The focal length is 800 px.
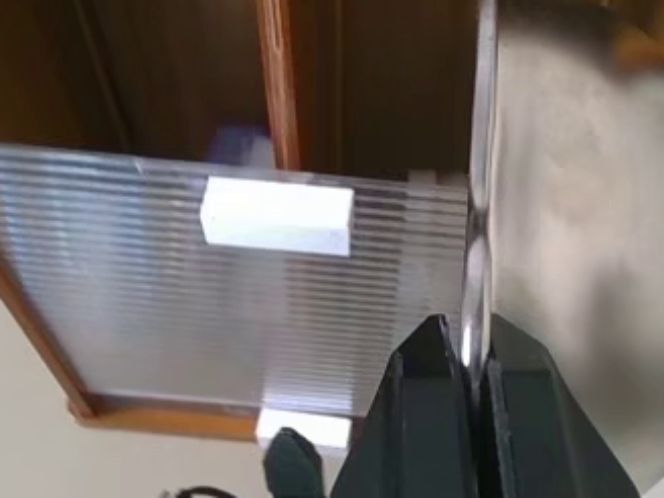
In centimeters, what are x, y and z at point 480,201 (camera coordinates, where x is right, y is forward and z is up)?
(2.0, 10.4, 0.6)

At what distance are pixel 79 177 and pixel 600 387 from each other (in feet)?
0.97

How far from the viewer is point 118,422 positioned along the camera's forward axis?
57.6 centimetres

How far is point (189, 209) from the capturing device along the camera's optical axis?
367mm

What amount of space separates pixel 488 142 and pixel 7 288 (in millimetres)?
392

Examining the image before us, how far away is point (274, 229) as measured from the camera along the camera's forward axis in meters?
0.35

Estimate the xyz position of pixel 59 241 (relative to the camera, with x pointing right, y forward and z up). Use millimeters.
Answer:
(-134, 407, 3)

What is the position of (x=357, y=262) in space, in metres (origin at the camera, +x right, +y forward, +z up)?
(0.012, 0.368, -0.006)

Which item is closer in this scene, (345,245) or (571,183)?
(571,183)

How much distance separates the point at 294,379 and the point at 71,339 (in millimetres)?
135

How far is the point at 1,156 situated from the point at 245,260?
116mm

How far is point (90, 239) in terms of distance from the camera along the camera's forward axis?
40.0 cm

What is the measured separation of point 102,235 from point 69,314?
3.43 inches

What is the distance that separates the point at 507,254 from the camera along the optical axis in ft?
0.36

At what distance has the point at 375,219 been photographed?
345 millimetres

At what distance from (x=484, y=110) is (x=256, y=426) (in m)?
0.44

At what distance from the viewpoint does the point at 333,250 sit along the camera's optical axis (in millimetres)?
362

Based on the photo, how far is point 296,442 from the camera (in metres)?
0.42

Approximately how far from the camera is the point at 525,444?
0.245ft
